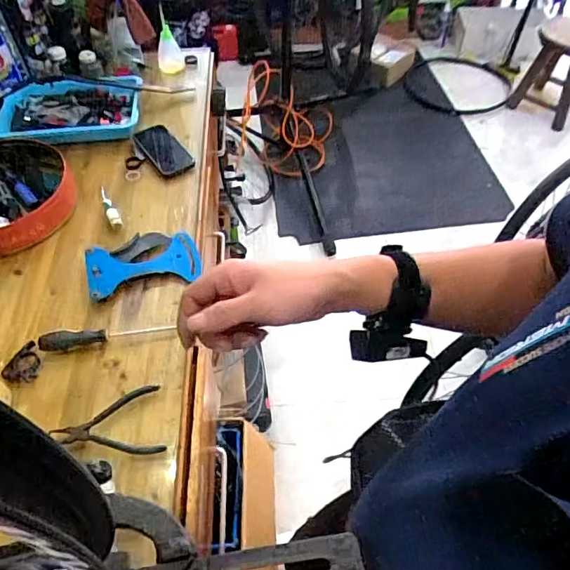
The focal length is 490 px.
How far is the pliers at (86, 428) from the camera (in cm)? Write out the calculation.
Edge pixels: (49, 433), (159, 385)
Physical size across the line of sight ≈ 16.9 cm
Size in the image = √((159 − 49)² + (433 − 385)²) = 120 px
Distance = focal length × physical size ÷ size in the image = 490 × 16.9 ÷ 120 = 69.0 cm
